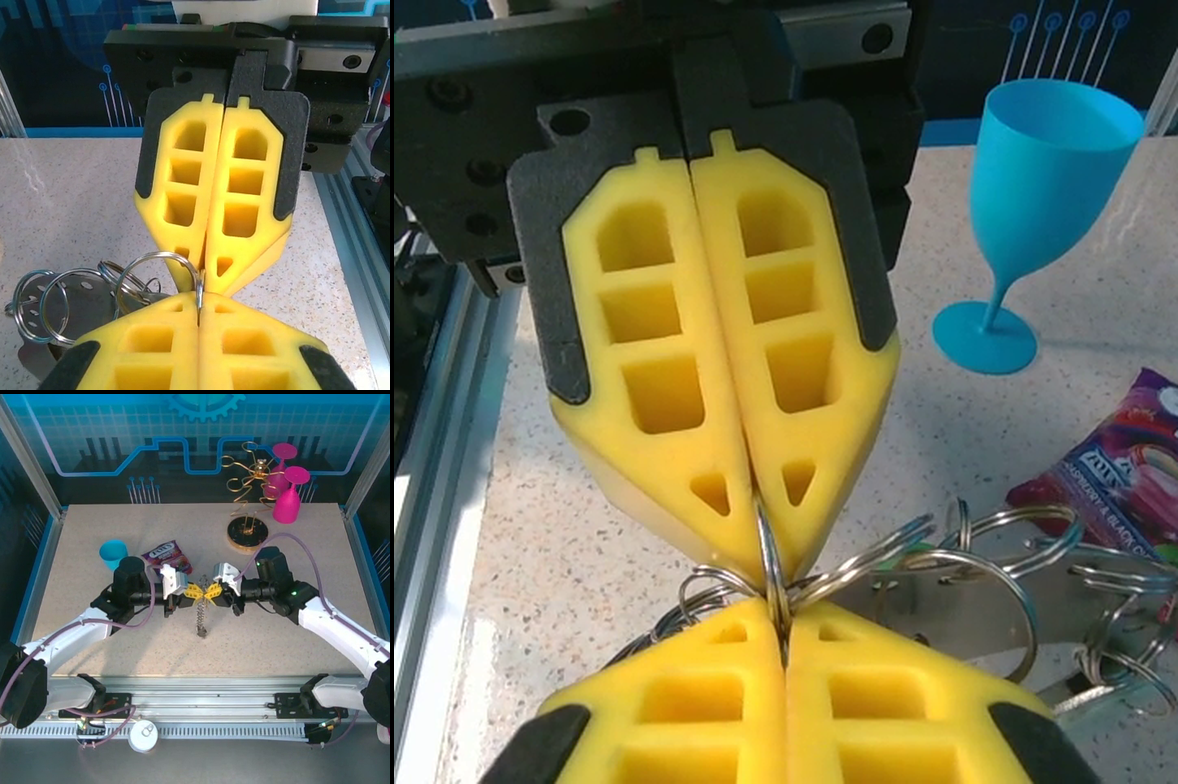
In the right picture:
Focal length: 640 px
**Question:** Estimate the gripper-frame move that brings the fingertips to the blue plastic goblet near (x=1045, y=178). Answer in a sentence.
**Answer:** It needs 13.6 centimeters to the right, 2.9 centimeters up and 27.7 centimeters forward.

